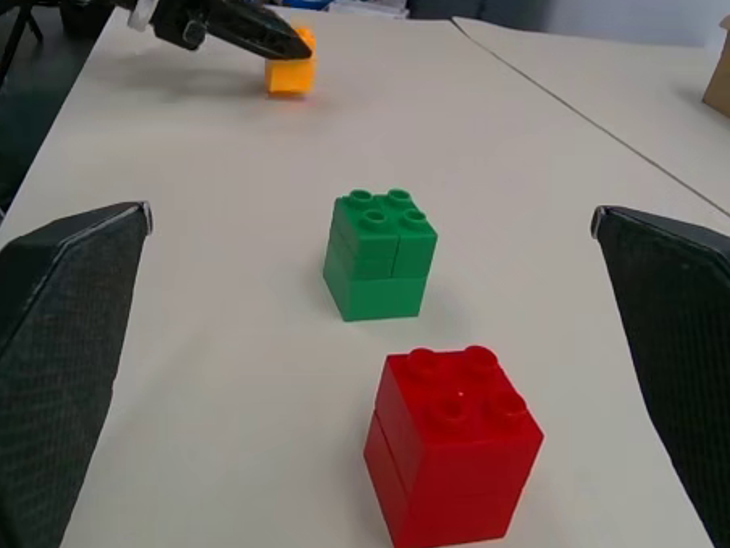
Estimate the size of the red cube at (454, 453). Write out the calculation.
Real size ≈ 4.8 cm
Edge pixels: (440, 351), (467, 542)
Apparent size = √((467 − 440)² + (542 − 351)²) = 193 px
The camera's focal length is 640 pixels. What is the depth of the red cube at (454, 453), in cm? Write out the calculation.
Distance from the camera = focal length × real size / apparent size = 640 × 4.8 / 193 = 15.9 cm
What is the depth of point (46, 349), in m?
0.066
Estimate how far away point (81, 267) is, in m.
0.076
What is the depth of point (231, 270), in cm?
26.2
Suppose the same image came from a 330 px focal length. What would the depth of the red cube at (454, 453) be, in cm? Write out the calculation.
Distance from the camera = focal length × real size / apparent size = 330 × 4.8 / 193 = 8.2 cm
